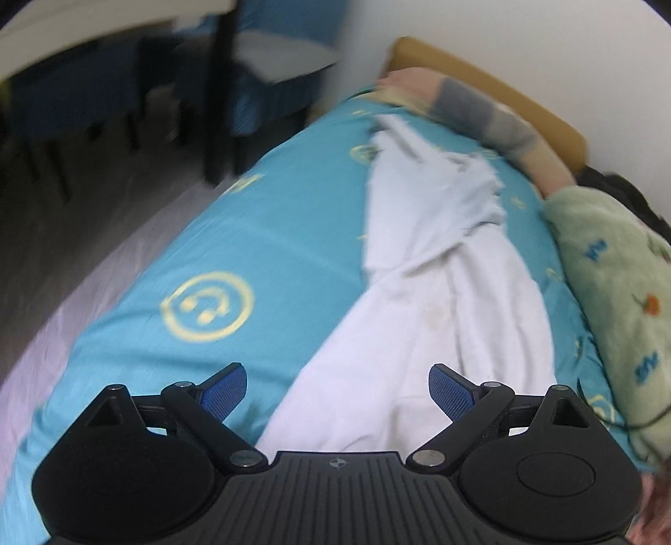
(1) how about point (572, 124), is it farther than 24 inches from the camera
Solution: yes
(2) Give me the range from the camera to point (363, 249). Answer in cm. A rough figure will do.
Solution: The depth is 34 centimetres.
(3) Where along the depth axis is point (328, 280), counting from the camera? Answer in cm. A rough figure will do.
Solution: Somewhere near 30 centimetres.
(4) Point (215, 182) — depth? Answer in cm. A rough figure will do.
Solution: Maybe 95 centimetres.
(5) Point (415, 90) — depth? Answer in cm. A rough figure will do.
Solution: About 68 centimetres.
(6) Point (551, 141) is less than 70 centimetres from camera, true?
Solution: no
